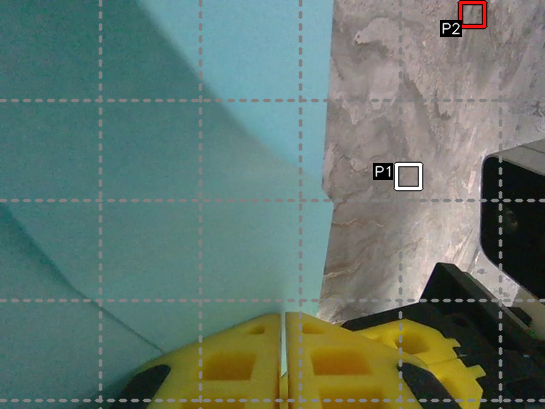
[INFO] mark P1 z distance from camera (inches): 6.1
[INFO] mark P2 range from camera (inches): 6.2
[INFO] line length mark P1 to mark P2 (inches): 3.3
